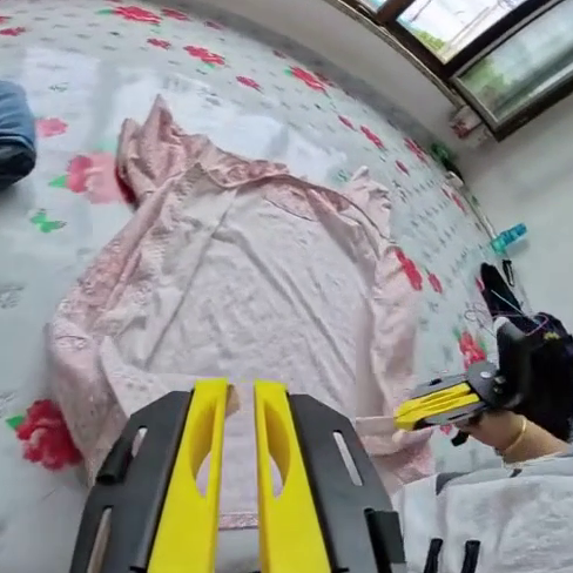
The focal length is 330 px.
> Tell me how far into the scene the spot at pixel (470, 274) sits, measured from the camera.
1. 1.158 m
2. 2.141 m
1.
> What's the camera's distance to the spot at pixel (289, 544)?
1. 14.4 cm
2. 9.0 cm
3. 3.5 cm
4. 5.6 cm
4.
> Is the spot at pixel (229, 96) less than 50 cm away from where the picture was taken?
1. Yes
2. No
2.
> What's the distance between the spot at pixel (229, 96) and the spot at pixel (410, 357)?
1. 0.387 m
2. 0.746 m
2.
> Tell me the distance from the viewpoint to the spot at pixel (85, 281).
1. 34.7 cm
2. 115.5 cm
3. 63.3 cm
1.
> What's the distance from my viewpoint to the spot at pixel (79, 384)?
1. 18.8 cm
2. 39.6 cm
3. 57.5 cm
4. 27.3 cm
4.
